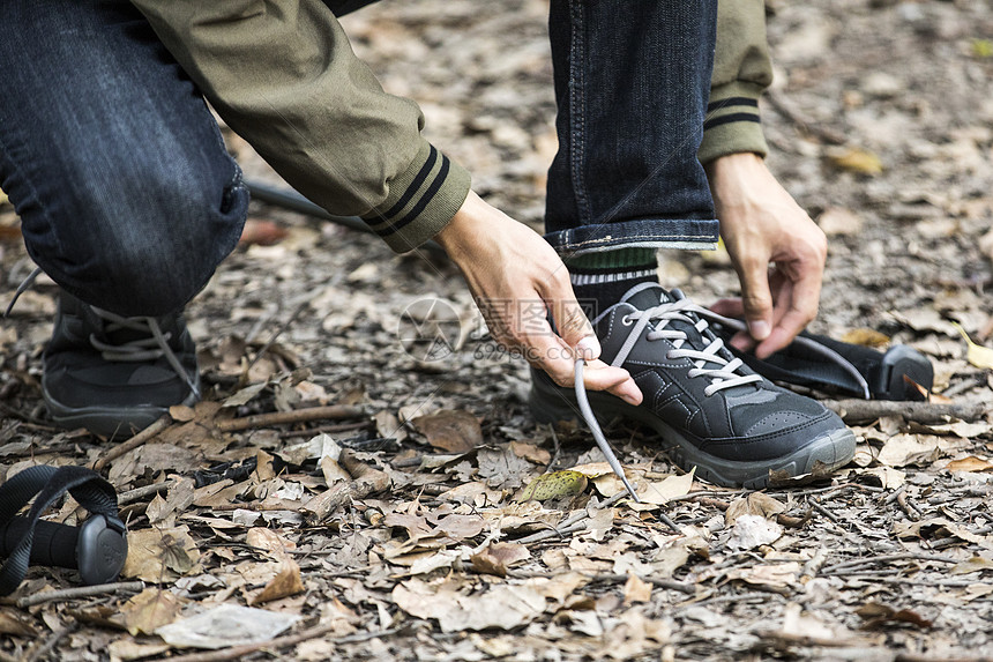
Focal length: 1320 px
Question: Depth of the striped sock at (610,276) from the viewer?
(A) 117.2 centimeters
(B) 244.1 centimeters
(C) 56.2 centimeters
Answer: A

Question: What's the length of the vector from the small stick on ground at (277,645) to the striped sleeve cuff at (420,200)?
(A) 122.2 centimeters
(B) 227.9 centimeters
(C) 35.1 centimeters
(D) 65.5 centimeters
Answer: C

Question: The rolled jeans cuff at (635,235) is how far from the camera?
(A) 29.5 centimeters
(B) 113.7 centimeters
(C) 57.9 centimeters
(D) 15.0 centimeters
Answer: B

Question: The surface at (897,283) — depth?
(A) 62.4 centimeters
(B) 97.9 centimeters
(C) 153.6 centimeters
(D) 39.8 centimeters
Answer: C

